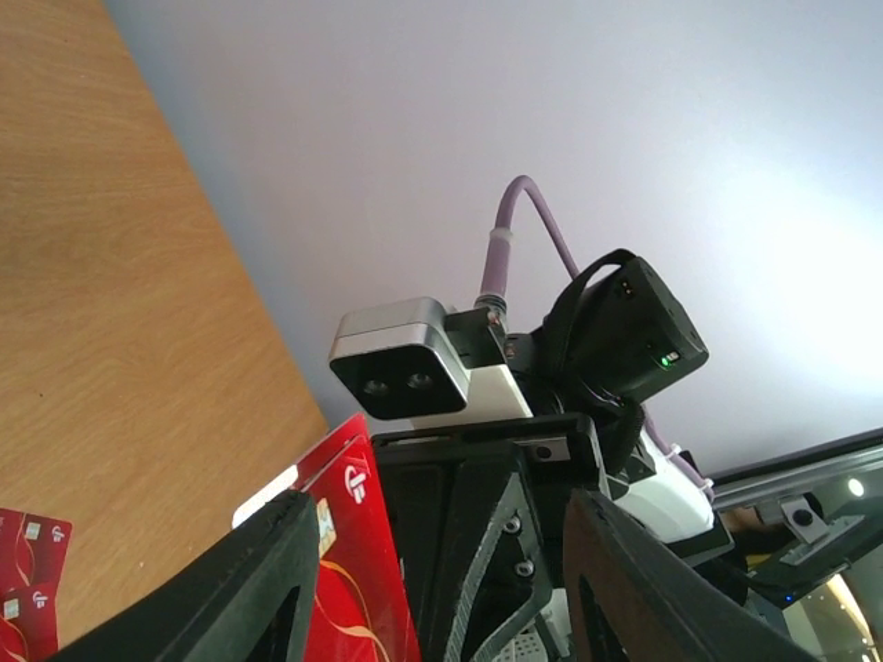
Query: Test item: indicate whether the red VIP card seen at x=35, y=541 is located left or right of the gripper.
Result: left
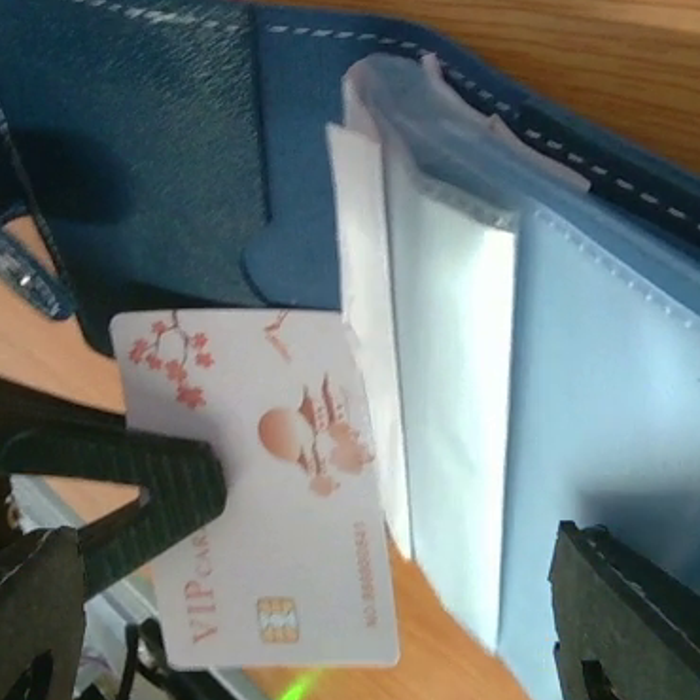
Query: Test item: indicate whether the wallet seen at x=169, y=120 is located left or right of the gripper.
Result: left
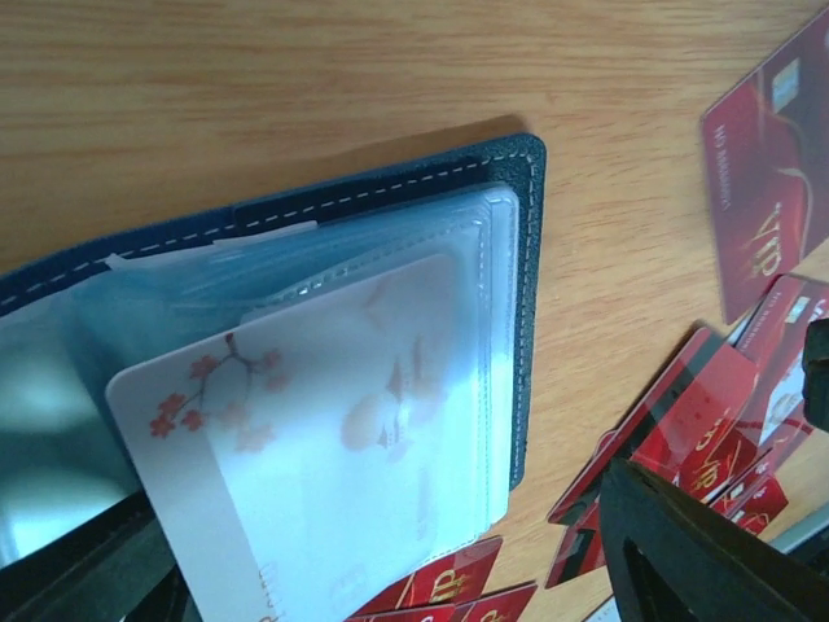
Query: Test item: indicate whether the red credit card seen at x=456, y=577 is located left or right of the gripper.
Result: right
